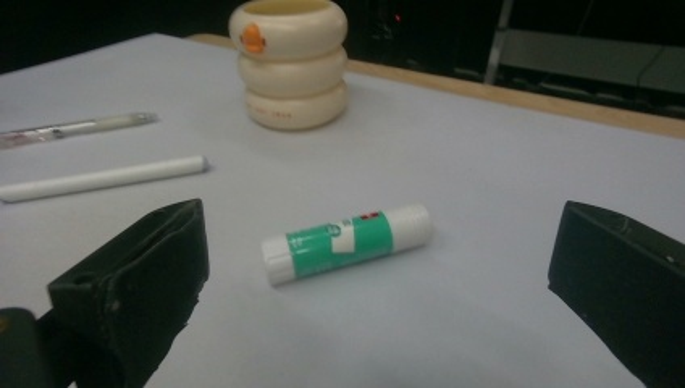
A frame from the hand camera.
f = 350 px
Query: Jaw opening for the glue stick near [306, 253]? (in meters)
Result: About 0.023 meters across.
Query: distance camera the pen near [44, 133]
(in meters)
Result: About 0.323 meters from the camera.
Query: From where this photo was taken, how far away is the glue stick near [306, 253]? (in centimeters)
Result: The glue stick near [306, 253] sits about 18.4 centimeters away.
